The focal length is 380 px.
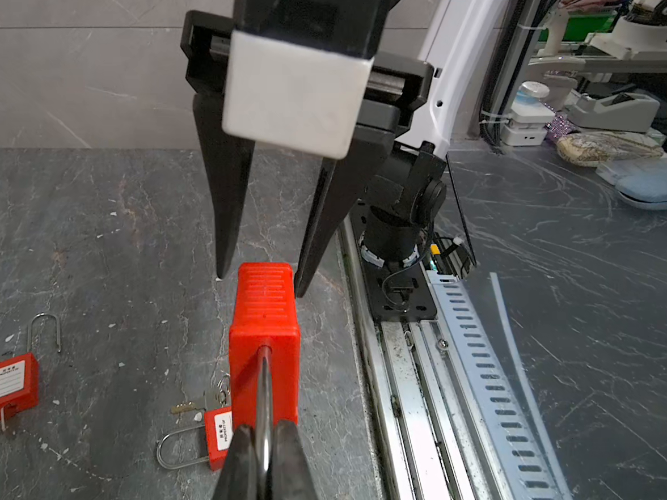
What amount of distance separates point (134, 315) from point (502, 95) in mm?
686

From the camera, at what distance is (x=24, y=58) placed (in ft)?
1.885

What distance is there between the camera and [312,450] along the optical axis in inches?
12.95

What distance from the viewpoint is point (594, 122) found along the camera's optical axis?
30.94 inches

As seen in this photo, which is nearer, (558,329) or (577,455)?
(577,455)

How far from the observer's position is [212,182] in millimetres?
153

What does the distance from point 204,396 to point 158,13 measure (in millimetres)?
573

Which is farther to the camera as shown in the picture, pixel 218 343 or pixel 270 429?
pixel 218 343

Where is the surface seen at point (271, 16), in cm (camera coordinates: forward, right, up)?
(7.5, -1.3, 4.5)

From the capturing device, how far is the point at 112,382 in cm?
33.9

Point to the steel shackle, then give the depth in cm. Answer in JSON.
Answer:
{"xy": [262, 377], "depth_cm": 9.8}

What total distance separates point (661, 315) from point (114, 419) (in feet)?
1.886

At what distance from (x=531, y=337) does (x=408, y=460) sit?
19.1 centimetres

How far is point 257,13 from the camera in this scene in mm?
75

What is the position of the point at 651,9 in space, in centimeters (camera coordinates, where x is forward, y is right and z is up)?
(107.0, 76.2, 55.4)

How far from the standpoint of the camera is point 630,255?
0.560 metres

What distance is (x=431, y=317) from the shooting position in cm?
44.2

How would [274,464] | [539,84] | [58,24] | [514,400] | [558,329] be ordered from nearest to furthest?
[274,464], [514,400], [558,329], [58,24], [539,84]
